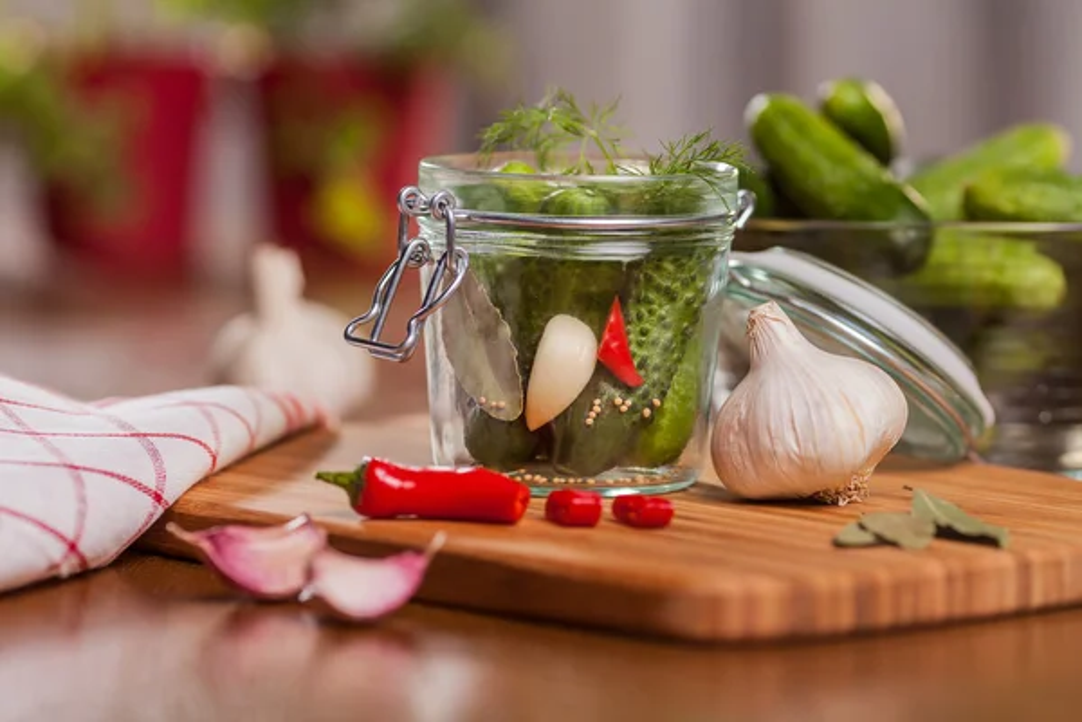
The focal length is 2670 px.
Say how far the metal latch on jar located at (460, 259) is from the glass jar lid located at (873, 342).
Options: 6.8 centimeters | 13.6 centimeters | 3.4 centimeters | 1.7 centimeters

13.6 centimeters

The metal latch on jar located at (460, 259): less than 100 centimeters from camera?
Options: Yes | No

Yes

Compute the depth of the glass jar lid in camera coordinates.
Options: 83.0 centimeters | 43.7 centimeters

83.0 centimeters

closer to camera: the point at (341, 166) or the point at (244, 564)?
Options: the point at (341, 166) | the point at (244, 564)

the point at (244, 564)

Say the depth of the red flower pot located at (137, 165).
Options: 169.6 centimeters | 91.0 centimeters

169.6 centimeters

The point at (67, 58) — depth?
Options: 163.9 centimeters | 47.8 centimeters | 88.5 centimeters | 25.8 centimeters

163.9 centimeters

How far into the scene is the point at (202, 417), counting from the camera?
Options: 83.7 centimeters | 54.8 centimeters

83.7 centimeters

